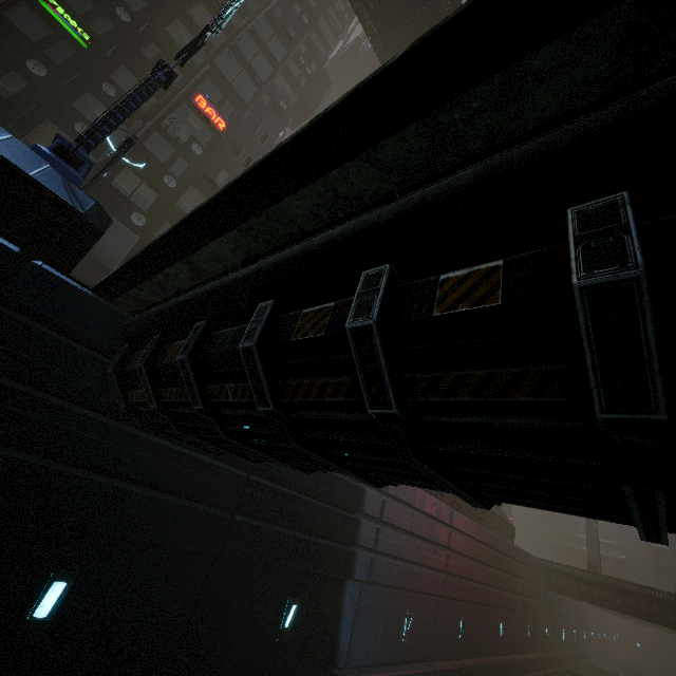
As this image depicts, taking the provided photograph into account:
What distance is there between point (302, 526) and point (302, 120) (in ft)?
110

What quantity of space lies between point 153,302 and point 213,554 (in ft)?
18.4

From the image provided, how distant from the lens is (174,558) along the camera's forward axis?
7000 millimetres

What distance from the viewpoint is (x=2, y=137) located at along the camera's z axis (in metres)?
6.26

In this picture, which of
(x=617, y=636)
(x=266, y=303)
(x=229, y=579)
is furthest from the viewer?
(x=617, y=636)

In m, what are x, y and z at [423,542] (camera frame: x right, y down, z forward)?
(3.56, 8.56, 14.16)

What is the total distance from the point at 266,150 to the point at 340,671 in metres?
29.2

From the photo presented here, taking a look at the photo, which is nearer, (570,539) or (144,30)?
(144,30)

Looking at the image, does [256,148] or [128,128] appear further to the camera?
[256,148]

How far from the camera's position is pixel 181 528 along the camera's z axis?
6.96 metres

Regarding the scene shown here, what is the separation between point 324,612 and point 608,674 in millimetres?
46389

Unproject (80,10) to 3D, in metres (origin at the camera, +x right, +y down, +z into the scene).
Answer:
(-12.04, -15.35, 15.82)

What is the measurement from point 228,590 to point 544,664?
30.2m

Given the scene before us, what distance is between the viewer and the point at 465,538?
17.1m

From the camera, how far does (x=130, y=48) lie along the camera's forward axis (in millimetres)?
18703

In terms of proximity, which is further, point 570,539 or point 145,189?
point 570,539

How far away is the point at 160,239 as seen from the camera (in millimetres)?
4586

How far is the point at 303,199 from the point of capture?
10.9ft

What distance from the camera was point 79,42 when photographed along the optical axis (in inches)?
610

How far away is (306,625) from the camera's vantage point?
30.6ft

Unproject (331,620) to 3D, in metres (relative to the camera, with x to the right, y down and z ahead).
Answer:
(-0.20, 8.36, 10.00)

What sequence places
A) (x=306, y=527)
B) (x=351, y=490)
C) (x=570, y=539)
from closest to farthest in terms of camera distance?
(x=306, y=527) < (x=351, y=490) < (x=570, y=539)

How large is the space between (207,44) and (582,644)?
6474cm
